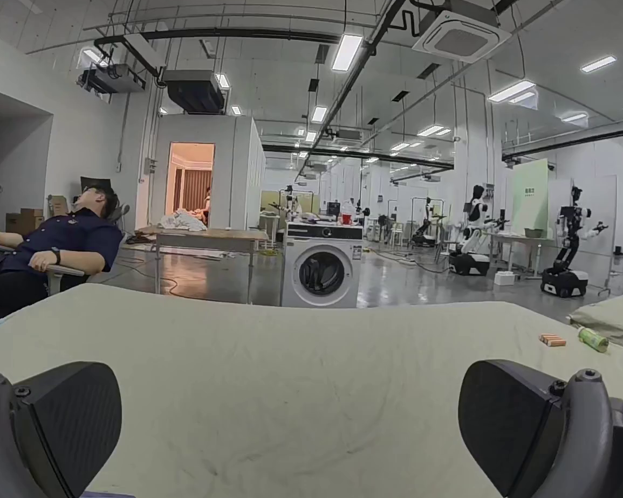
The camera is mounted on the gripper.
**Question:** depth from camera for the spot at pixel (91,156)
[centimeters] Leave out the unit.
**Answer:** 504

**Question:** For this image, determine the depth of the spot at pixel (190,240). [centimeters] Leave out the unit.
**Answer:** 214

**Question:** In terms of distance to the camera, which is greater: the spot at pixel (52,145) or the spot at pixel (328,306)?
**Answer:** spot at pixel (52,145)

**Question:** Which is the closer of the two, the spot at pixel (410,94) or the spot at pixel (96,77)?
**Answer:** spot at pixel (96,77)

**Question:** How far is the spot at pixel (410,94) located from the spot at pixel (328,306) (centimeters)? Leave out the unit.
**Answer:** 857

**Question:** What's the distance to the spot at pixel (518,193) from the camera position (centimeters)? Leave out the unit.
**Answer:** 514

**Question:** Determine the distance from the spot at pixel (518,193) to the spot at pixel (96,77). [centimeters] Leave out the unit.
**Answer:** 887

